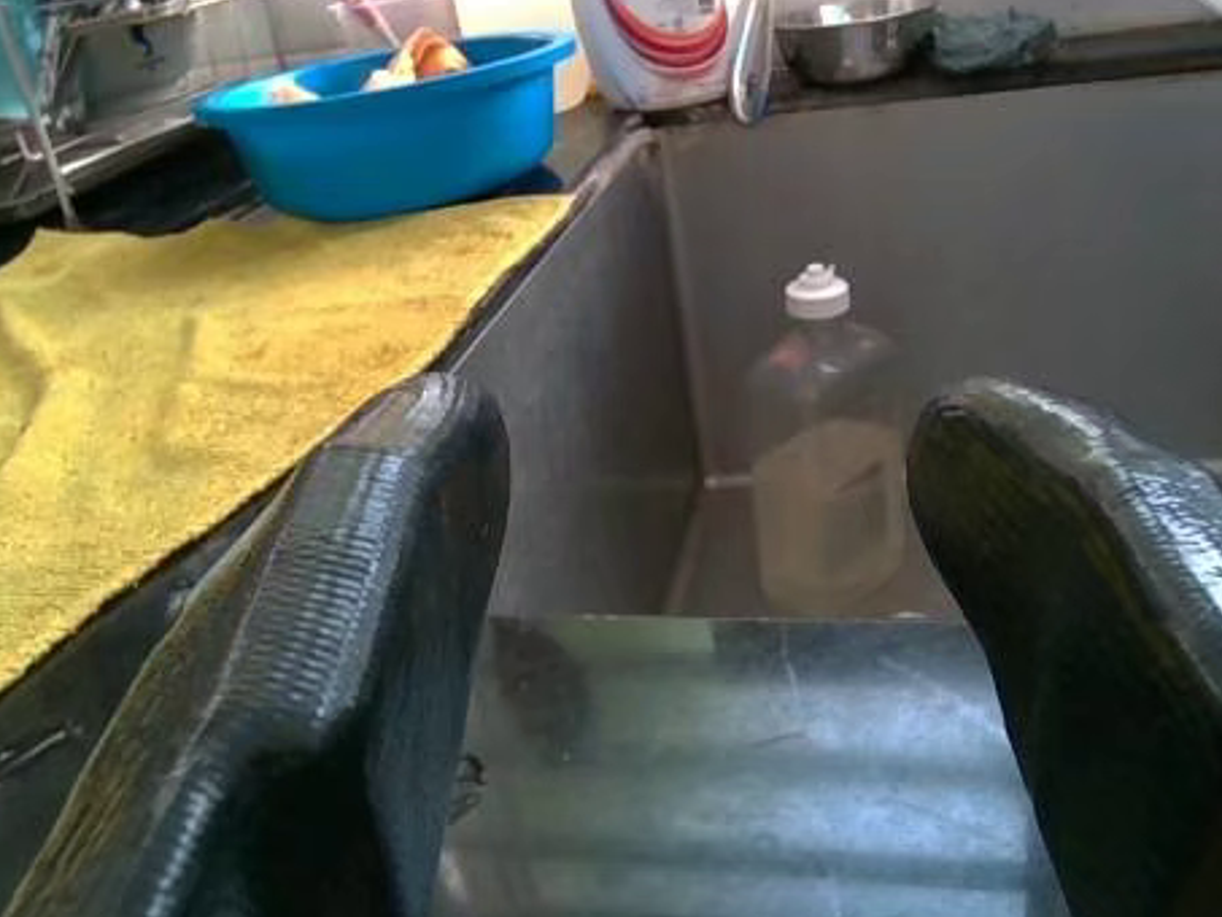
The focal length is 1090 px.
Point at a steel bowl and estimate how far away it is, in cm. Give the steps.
Pixel: (845, 41)
Endpoints: (782, 52), (929, 30)
Size in pixels = sqrt((929 - 782)^2 + (52 - 30)^2) = 149 px
True size: about 7.2 cm
Depth = focal length * true size / size in pixels = 1090 * 7.2 / 149 = 52.7 cm
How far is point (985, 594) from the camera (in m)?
0.091
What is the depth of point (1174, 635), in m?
0.062
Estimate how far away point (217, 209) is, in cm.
48.6
